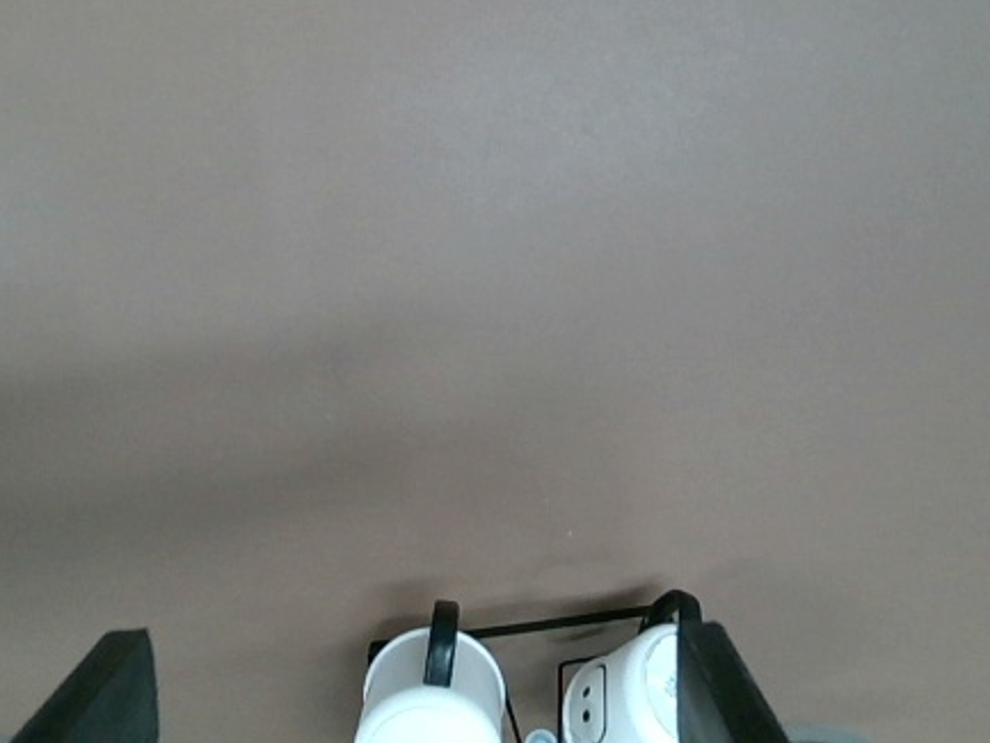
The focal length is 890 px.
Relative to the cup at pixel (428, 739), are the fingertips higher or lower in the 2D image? Higher.
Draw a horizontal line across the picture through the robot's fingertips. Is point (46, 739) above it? No.
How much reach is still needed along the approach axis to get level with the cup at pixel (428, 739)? ~12.5 inches.
